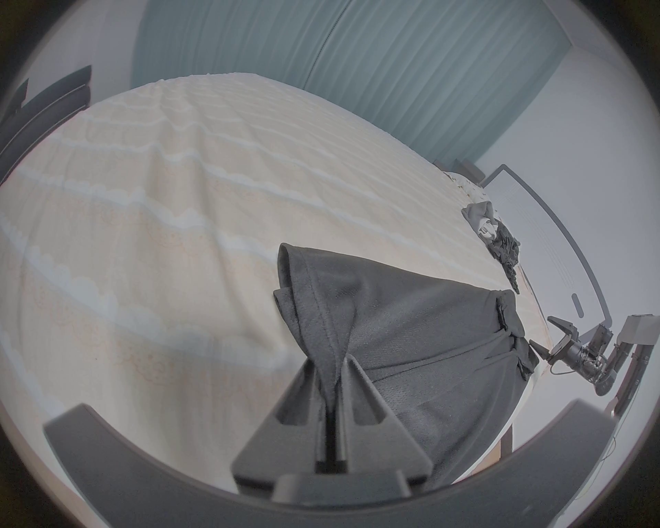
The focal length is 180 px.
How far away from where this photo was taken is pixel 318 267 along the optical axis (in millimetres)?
119

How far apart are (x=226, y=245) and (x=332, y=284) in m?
0.078

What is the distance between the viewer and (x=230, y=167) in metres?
0.150

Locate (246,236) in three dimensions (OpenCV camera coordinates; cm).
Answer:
(-6.1, -2.0, 12.5)

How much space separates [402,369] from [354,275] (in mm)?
82

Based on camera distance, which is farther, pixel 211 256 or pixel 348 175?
pixel 348 175

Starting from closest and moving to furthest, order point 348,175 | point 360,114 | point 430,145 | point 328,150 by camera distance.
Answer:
point 348,175
point 328,150
point 360,114
point 430,145

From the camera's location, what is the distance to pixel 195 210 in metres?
0.106

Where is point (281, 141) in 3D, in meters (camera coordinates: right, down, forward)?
(-0.071, -0.186, 0.233)

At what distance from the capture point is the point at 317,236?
160 mm

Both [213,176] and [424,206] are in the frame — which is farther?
[424,206]

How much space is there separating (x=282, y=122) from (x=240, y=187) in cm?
25.2

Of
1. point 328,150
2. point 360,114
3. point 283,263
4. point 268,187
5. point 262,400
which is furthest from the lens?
point 360,114

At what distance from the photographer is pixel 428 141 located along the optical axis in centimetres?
126.3

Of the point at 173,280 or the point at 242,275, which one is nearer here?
the point at 173,280

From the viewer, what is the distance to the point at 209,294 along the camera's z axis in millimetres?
91

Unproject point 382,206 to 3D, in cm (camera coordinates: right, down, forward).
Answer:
(8.1, -8.7, 25.6)

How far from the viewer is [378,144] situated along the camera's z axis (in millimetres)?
558

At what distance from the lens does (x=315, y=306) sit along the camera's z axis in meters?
0.104

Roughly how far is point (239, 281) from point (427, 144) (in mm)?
1872

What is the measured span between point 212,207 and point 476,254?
0.557m

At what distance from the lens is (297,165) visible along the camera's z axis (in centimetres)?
21.2

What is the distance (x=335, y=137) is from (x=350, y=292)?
0.393 meters
